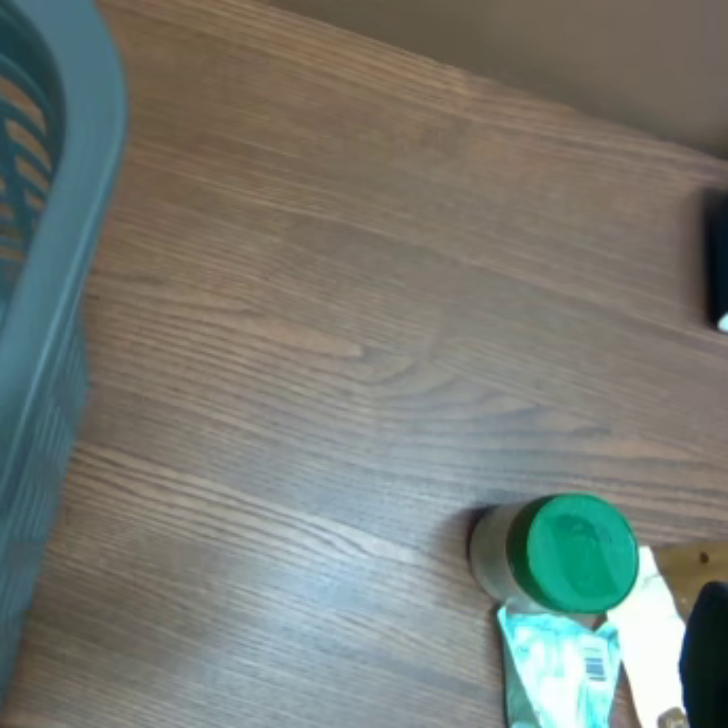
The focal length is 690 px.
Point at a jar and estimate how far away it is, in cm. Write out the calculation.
Location: (553, 542)
Edges: (470, 553), (638, 553)
Size in pixels = 638 - 470 = 168 px
True size: about 9.7 cm
Depth = focal length * true size / size in pixels = 690 * 9.7 / 168 = 39.8 cm
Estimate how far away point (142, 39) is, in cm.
52.8
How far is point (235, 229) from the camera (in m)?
0.49
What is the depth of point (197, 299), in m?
0.48
